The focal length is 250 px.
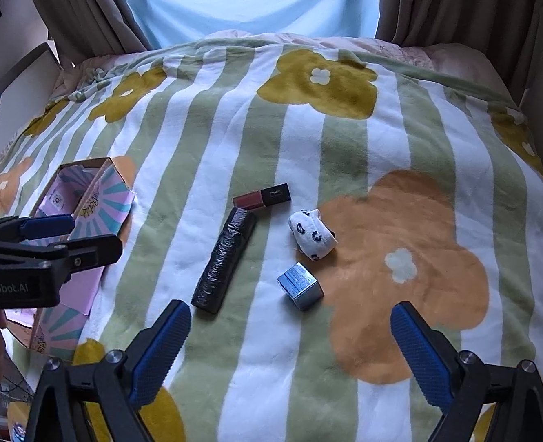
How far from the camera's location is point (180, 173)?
1.385 ft

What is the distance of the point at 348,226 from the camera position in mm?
329

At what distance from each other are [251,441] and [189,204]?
342mm

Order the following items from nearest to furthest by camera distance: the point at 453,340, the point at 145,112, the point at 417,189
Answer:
the point at 453,340 < the point at 417,189 < the point at 145,112

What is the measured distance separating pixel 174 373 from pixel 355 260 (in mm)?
272

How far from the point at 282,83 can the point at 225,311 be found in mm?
443

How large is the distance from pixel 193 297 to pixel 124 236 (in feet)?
0.589

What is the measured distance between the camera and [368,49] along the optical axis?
1.697 feet

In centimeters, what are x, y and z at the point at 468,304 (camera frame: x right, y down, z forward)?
(25.3, 10.6, 23.6)

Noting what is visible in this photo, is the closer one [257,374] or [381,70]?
[257,374]

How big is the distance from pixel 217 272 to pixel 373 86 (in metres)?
0.435

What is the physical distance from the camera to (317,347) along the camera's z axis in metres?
0.253

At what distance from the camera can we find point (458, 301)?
243 millimetres

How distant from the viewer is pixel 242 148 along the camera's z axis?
1.361ft

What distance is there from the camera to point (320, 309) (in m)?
0.277

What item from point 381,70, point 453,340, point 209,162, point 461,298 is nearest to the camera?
point 453,340

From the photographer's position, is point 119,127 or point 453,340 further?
point 119,127

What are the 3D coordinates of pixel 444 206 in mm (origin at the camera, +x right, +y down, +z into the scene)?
(249, -25, 298)

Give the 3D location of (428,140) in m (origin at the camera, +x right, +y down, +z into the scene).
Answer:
(0.240, -0.129, 0.317)

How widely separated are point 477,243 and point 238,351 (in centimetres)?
35.8

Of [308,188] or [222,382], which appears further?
[308,188]

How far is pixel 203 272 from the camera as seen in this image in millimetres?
315

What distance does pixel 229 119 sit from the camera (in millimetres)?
436
